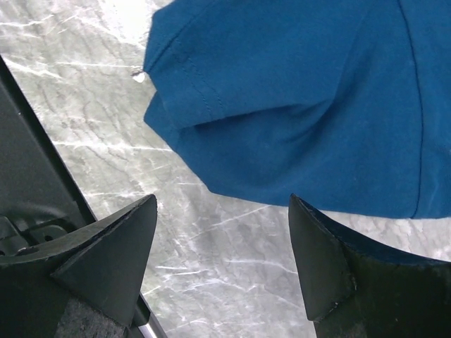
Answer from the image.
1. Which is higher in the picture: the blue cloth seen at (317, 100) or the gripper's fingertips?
the blue cloth seen at (317, 100)
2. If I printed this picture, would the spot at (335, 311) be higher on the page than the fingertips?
no
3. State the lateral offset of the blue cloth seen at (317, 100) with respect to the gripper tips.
right 2.1 in
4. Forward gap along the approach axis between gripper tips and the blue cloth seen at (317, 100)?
roughly 1.7 in
